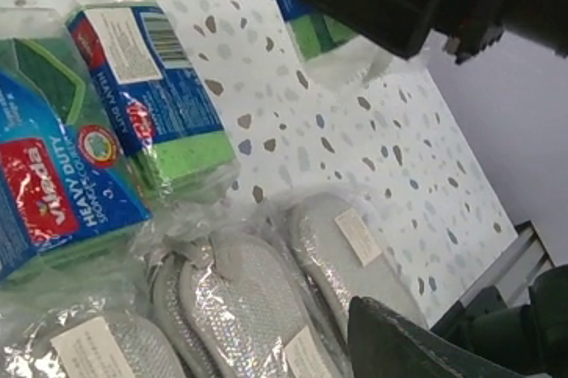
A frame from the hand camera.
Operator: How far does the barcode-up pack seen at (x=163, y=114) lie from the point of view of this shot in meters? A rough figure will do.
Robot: about 0.36 m
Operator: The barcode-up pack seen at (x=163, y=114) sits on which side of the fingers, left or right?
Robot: left
